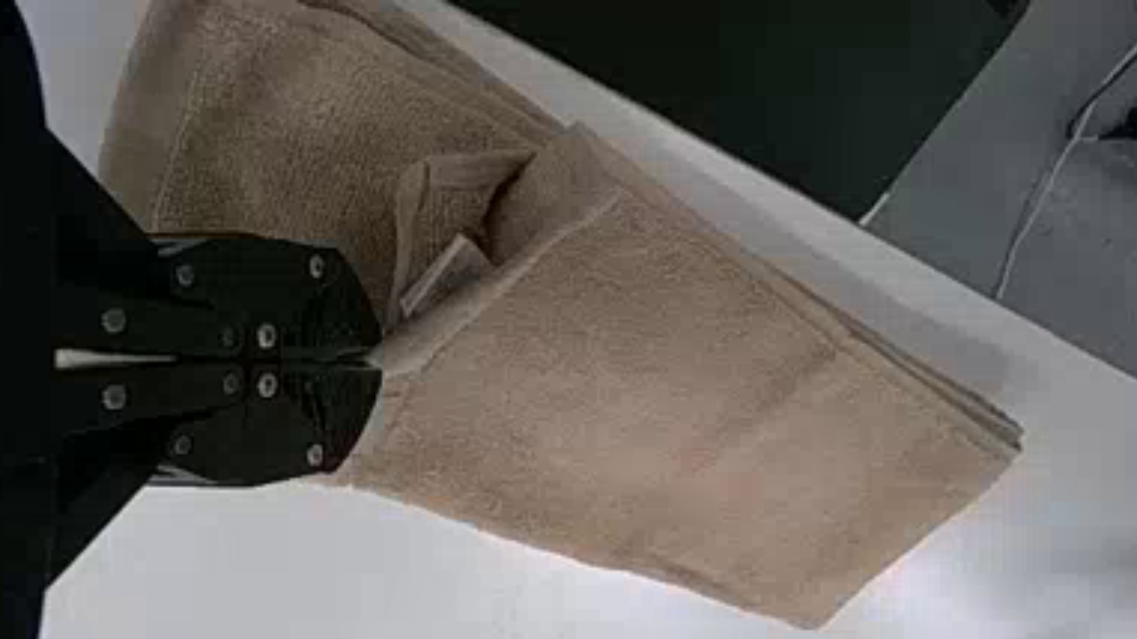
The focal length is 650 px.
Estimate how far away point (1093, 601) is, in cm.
50.6
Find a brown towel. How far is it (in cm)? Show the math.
Location: (652, 413)
Opposite edges: (126, 78), (863, 581)
Apparent span = sqrt((863 - 126)^2 + (581 - 78)^2) = 892 px
Real span: about 40.9 cm
Distance from the camera = focal length * real span / apparent span = 650 * 40.9 / 892 = 29.8 cm
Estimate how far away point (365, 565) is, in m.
0.332
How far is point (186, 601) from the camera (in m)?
0.323
